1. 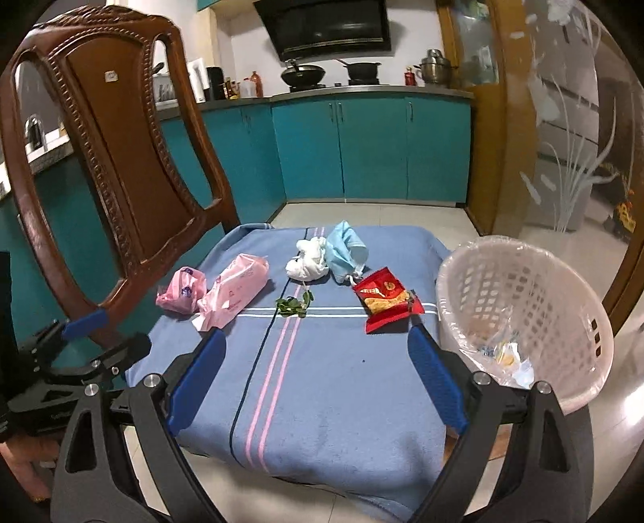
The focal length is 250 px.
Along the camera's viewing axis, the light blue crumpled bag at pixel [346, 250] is 34.4cm out.
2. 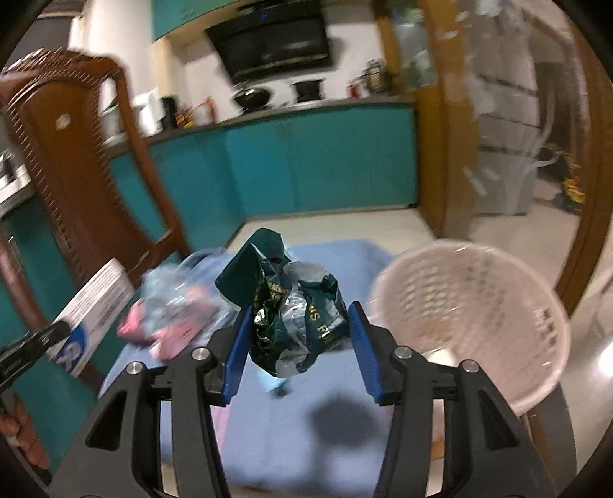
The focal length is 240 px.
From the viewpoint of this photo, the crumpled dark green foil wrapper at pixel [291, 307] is 10.5cm away.
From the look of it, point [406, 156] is 136.4cm from the camera.
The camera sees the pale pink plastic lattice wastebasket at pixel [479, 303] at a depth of 31.4cm.
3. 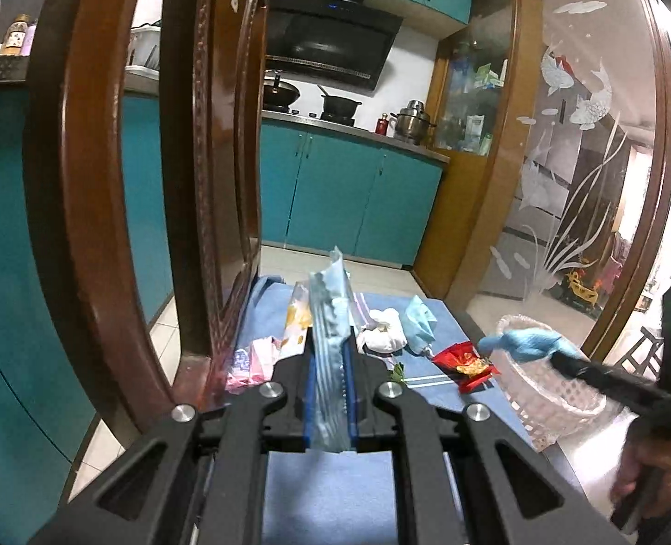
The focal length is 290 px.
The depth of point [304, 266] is 157.0cm.
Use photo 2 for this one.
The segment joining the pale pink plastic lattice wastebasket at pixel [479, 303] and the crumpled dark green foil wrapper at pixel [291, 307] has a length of 37.7cm.
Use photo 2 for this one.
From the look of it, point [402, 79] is 135.7cm from the camera.
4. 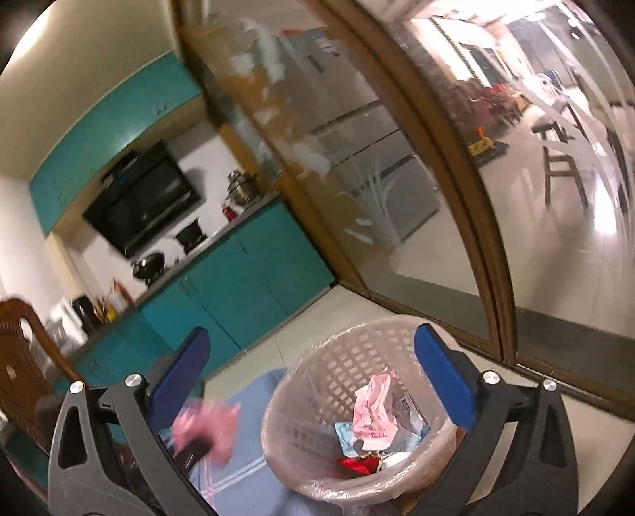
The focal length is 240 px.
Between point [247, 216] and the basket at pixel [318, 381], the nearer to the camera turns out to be the basket at pixel [318, 381].
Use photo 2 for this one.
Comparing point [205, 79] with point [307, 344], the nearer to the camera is point [307, 344].
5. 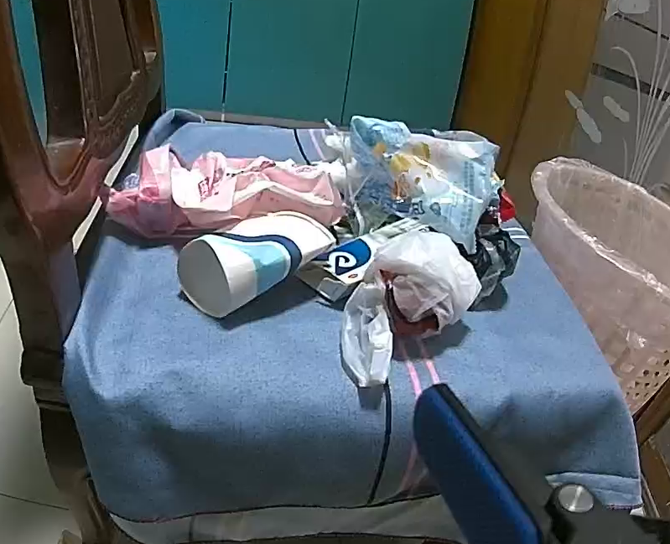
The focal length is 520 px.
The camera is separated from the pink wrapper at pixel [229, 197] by 36.4cm.
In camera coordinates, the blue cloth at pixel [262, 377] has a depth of 29.7cm.
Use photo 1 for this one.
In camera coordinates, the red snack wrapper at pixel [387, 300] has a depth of 29.2cm.
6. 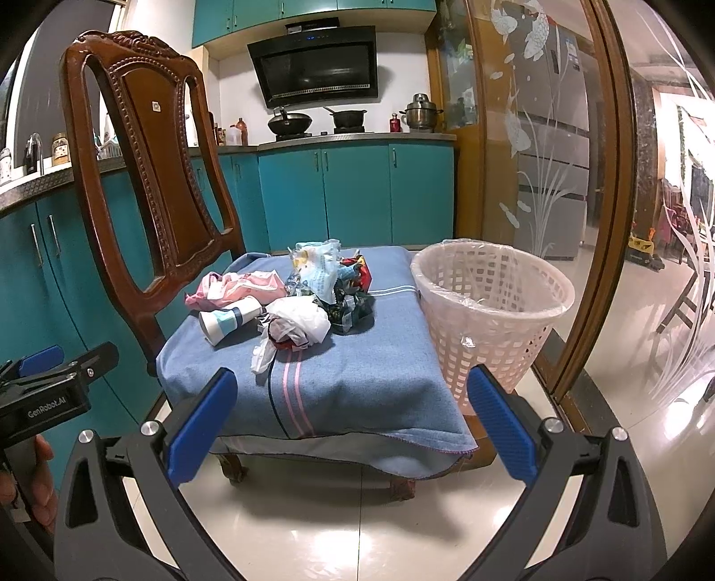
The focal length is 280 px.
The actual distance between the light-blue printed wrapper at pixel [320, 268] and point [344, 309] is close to 6.3cm.
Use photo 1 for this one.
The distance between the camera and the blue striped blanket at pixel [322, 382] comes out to 23.4cm.
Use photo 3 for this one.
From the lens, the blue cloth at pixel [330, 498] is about 19.9cm away.
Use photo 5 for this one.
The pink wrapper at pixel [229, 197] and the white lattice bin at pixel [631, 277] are 34.0cm apart.
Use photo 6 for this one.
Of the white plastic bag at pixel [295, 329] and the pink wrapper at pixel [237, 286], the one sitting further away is the pink wrapper.
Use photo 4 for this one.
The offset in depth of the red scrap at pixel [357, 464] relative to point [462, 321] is -36.0cm.
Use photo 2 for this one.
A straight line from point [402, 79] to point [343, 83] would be 48.9cm long.
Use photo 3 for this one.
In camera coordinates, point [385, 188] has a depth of 158.9cm.
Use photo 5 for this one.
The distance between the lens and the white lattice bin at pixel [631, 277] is 38.7cm.
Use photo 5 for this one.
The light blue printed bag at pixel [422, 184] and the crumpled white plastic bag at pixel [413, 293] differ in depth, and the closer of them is the crumpled white plastic bag.
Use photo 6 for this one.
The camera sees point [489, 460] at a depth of 50.7cm.
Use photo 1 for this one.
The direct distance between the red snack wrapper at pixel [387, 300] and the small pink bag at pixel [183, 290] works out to 28.4cm.
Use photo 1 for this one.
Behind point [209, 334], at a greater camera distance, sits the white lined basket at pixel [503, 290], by 23.4cm.
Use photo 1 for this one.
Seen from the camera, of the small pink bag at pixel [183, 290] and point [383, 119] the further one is point [383, 119].
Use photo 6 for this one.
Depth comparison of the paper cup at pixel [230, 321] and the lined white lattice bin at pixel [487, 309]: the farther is the paper cup.
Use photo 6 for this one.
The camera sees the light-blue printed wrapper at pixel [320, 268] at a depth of 36.3cm.
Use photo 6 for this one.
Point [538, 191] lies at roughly 73.6cm from the camera.
